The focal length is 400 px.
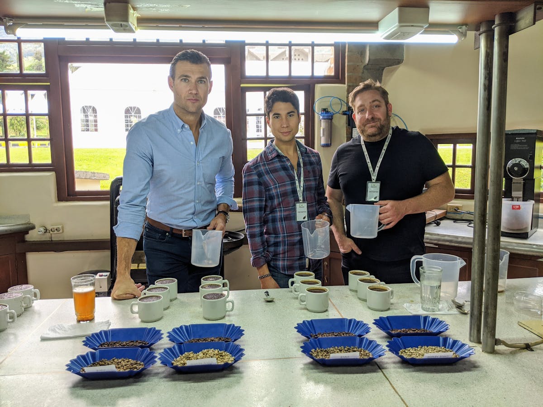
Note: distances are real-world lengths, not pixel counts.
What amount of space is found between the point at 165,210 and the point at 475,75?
3.09 meters

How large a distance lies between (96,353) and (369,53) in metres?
3.59

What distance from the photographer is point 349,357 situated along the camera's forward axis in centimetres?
113

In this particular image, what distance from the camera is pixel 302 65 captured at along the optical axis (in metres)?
4.19

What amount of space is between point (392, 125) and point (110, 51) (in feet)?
9.48

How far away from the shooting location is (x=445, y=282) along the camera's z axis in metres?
1.65

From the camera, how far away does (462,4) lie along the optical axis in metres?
1.14

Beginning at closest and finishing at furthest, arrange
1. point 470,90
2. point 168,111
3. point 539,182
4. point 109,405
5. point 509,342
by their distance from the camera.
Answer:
point 109,405, point 509,342, point 168,111, point 539,182, point 470,90

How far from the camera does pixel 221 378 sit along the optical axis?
1094mm

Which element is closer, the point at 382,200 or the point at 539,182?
the point at 382,200

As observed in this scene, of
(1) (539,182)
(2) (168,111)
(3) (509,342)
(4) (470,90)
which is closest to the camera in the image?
(3) (509,342)

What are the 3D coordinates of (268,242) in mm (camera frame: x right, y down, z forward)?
(-16, 213, 2191)

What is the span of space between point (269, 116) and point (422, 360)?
4.98 feet

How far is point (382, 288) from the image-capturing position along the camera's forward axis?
1610 millimetres

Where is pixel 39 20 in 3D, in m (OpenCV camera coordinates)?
(-0.74, -0.59, 1.28)

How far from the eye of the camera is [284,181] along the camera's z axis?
2.18 m

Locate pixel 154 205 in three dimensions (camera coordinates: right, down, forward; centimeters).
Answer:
(-61, 1, 208)

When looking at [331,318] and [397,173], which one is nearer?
[331,318]

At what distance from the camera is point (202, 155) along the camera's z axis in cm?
212

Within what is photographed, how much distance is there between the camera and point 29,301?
1.66 m

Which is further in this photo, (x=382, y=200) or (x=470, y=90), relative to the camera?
(x=470, y=90)

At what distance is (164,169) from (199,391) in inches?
48.5

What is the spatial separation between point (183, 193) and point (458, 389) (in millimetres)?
1481
